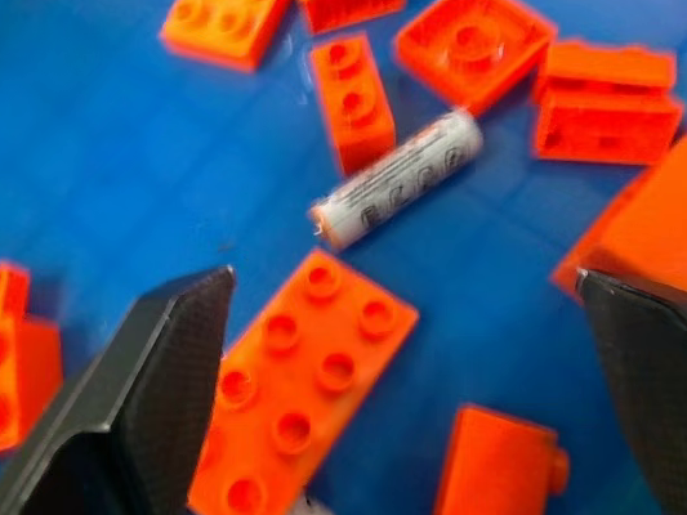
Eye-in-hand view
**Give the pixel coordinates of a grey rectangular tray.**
There isn't a grey rectangular tray in this view.

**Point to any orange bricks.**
(302,397)

